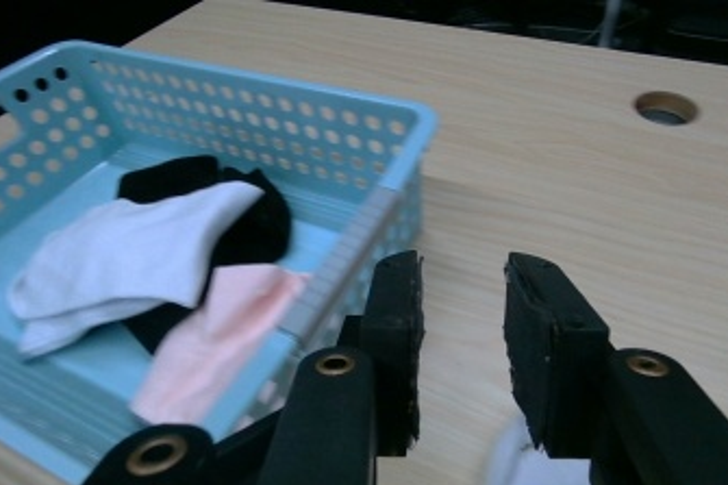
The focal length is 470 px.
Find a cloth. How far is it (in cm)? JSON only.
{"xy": [118, 264], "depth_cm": 24.8}
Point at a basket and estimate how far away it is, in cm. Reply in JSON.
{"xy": [116, 109], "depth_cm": 35.9}
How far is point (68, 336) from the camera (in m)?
0.250
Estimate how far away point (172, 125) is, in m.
0.342
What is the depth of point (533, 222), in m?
0.304
